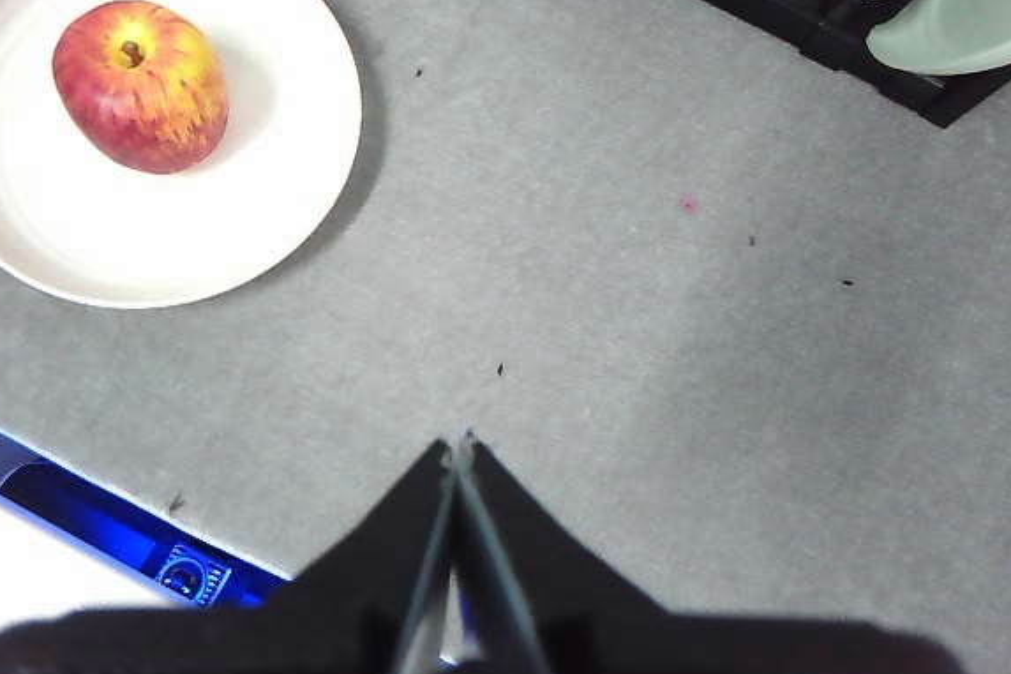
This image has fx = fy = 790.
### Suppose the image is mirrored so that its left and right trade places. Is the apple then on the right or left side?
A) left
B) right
B

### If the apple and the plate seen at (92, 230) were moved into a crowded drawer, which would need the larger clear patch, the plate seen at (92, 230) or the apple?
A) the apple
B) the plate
B

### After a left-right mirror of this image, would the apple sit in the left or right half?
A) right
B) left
A

